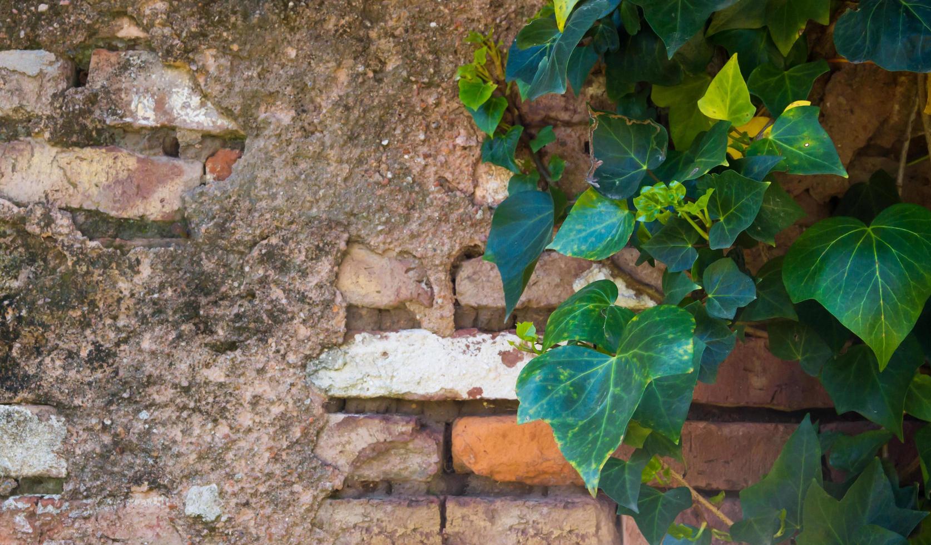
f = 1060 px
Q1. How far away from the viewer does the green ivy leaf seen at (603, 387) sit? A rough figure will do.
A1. 81 cm

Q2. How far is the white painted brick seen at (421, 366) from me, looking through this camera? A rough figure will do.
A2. 103 cm

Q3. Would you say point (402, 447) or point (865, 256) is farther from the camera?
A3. point (402, 447)

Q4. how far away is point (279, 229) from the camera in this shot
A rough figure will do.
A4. 104 cm

